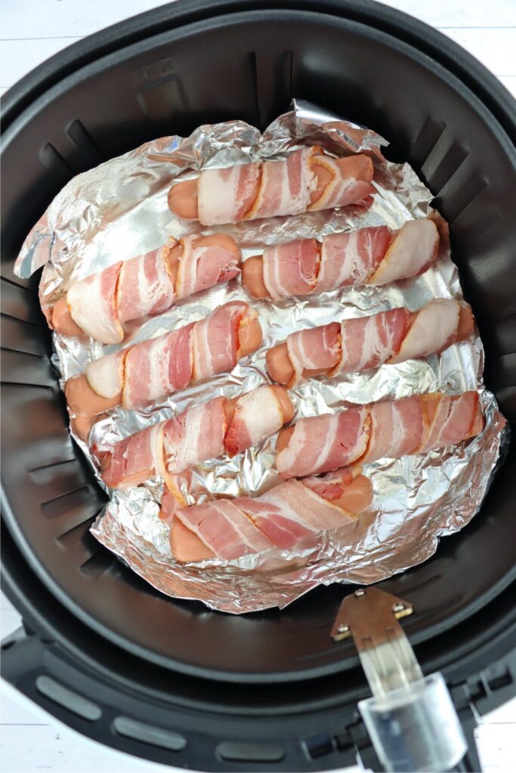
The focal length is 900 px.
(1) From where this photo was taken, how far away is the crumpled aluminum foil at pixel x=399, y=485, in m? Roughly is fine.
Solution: About 0.51 m
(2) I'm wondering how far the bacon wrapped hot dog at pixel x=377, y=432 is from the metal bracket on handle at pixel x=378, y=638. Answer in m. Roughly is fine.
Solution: About 0.12 m
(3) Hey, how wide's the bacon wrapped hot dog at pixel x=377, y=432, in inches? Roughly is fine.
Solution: About 1 in
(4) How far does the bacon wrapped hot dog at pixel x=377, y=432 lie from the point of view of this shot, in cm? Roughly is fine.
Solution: About 50 cm
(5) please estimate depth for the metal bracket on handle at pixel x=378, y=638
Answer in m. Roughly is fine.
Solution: About 0.43 m
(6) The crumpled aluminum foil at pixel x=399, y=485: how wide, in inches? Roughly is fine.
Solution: About 11 in
